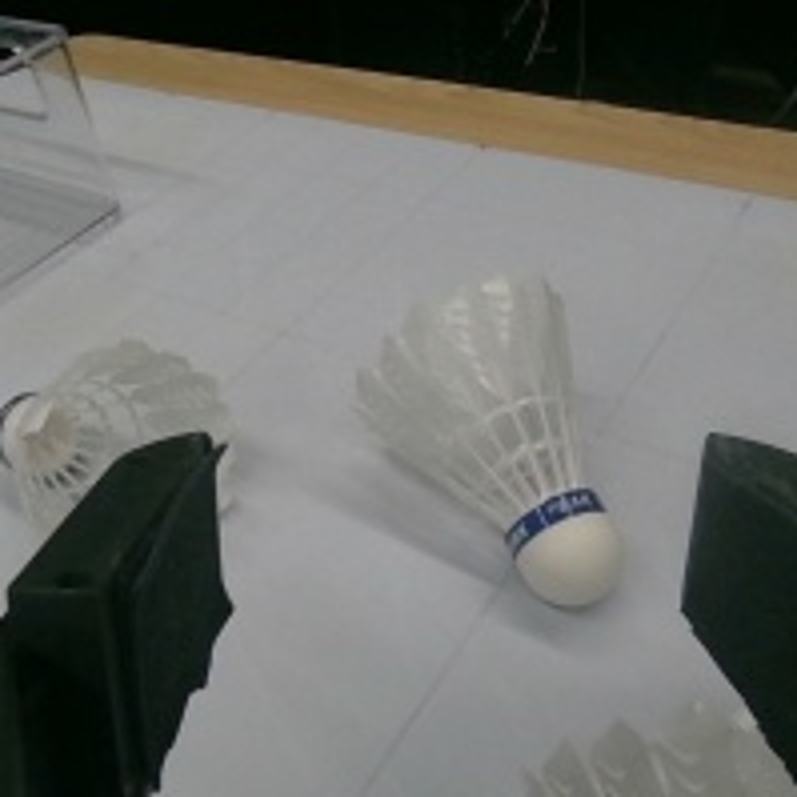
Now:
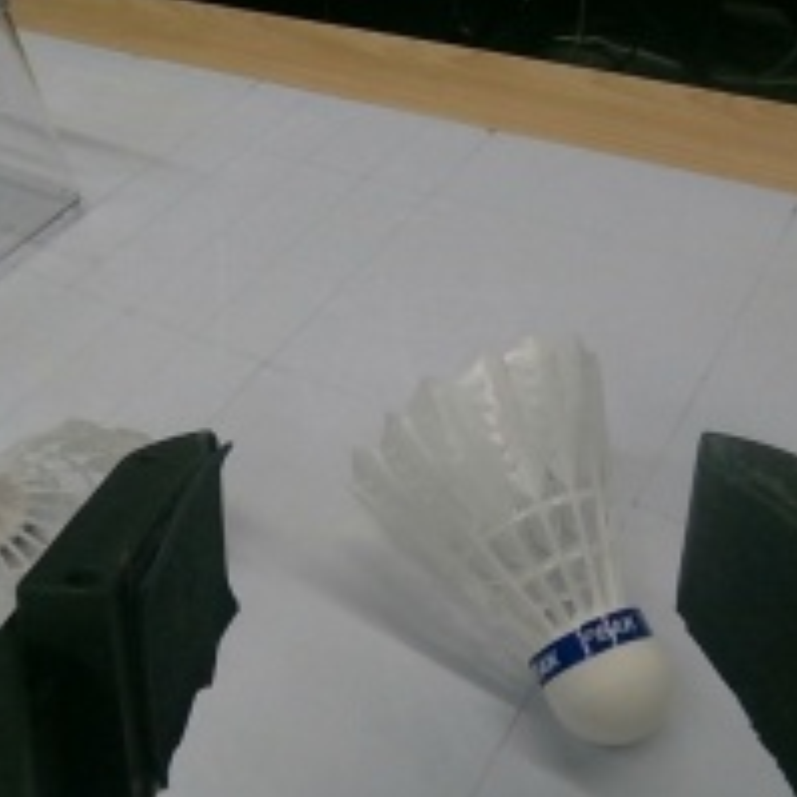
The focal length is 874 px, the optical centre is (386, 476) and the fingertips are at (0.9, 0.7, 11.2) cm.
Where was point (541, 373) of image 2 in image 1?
[511, 300]
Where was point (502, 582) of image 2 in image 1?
[480, 471]
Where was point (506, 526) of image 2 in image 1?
[482, 422]
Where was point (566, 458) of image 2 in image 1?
[532, 369]
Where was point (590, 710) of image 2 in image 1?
[554, 575]
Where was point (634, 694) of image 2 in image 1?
[591, 561]
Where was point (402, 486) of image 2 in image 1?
[397, 396]
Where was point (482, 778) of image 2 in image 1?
[463, 645]
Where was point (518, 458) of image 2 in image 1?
[492, 368]
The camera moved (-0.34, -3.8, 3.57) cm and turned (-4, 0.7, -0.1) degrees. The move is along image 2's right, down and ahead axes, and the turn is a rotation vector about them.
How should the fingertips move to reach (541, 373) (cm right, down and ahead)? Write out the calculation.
In image 1: (511, 300)
Lens distortion: small
With the camera's turn undone = (511, 300) rotated by (4, -0.7, 0.1) degrees = (502, 236)
Disparity in y = 236 - 373 = -137 px
Pixels from centre = 236 - 476 = -240 px
Depth = (focal length · move down - pixels from centre · move ahead) / disparity = (874 · (-3.8) - (-240) · 3.57) / (-137) = (-3321.2 - (-856.8)) / (-137) = -2464.4 / (-137) = 18.0 cm
Right of the camera = (x - centre x) · depth / focal length = (541 - 386) · 18.0 / 874 = 3.2 cm
Down from the camera = (y - centre y) · depth / focal length = (373 - 476) · 18.0 / 874 = -2.1 cm
From the fingertips = (right, down, depth) - fingertips = (3.2, -2.1, 18.0) - (0.9, 0.7, 11.2) = (2.3, -2.8, 6.8) cm
Would closing now pinch that exact spot? no
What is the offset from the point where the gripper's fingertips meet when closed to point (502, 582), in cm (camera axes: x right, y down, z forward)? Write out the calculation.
In image 1: (480, 471)
Lens distortion: small
With the camera's turn undone = (480, 471) rotated by (4, -0.7, 0.1) degrees = (470, 410)
Disparity in y = 410 - 582 = -172 px
Pixels from centre = 410 - 476 = -66 px
Depth = (focal length · move down - pixels from centre · move ahead) / disparity = (874 · (-3.8) - (-66) · 3.57) / (-172) = (-3321.2 - (-235.62)) / (-172) = -3085.58 / (-172) = 17.9 cm
Right of the camera = (x - centre x) · depth / focal length = (502 - 386) · 17.9 / 874 = 2.4 cm
Down from the camera = (y - centre y) · depth / focal length = (582 - 476) · 17.9 / 874 = 2.2 cm
From the fingertips = (right, down, depth) - fingertips = (2.4, 2.2, 17.9) - (0.9, 0.7, 11.2) = (1.5, 1.5, 6.7) cm
Would closing now pinch that exact spot? no
